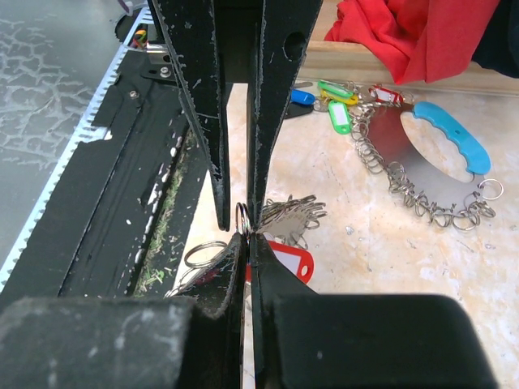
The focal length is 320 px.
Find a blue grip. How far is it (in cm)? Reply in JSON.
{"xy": [476, 156], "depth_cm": 36.8}
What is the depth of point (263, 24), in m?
0.102
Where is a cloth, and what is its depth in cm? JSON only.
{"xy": [496, 53], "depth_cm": 31.5}
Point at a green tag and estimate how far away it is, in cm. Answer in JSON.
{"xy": [341, 121], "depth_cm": 38.8}
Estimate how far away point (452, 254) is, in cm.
32.2
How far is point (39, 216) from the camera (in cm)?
33.0
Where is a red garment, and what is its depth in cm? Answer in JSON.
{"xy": [424, 40], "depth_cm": 32.1}
